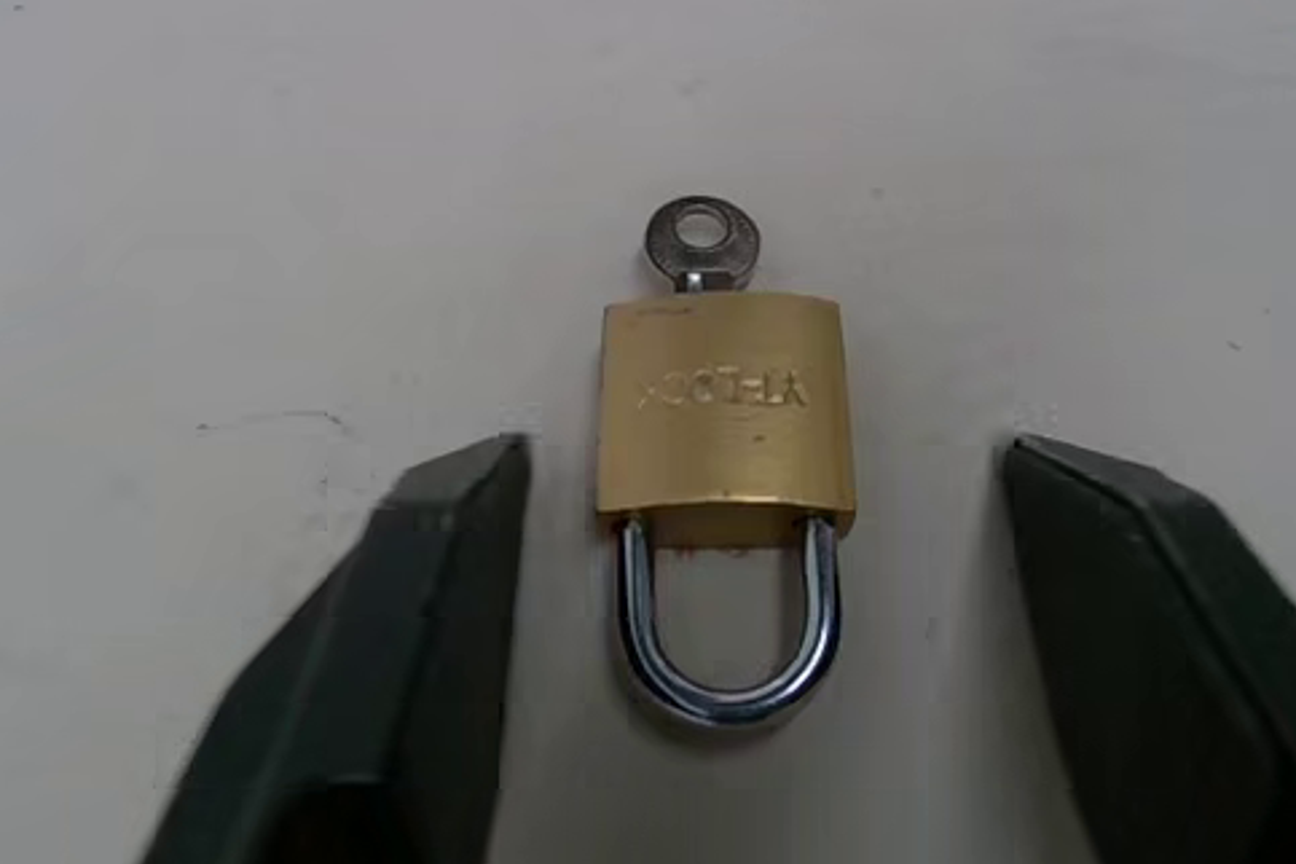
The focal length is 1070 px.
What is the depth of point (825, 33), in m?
0.12
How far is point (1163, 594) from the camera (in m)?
0.07
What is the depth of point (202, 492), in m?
0.10
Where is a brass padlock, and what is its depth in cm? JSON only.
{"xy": [720, 376], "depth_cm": 9.5}
